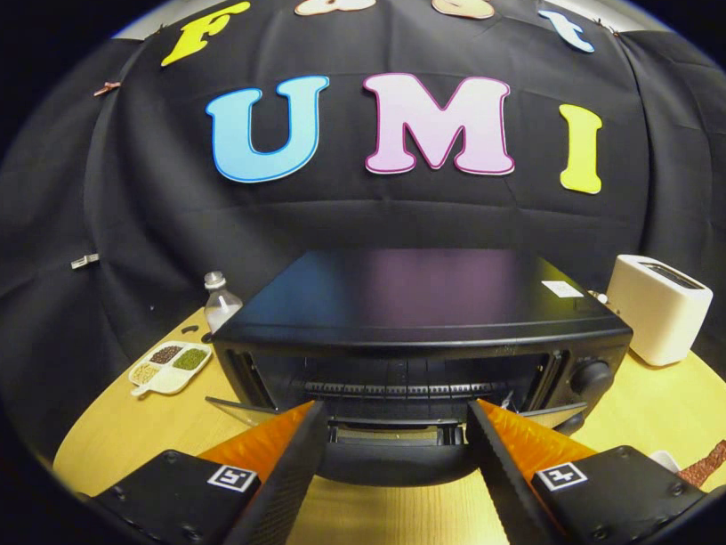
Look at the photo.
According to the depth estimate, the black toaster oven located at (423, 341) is 16.8 centimeters from the camera.
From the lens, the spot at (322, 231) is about 67.2 centimeters away.
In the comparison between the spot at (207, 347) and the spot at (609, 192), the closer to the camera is the spot at (207, 347).
